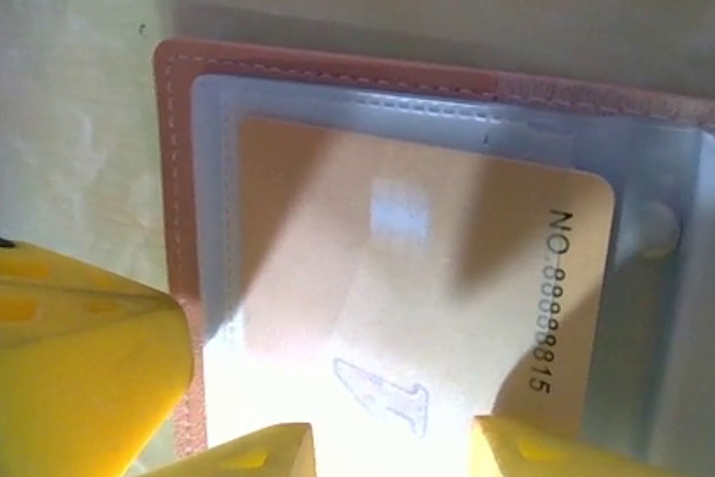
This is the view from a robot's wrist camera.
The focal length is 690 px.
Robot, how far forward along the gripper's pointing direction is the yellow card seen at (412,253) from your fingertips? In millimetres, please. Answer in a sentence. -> Measured along the approach axis, the fingertips are short of the yellow card seen at (412,253) by 13mm.
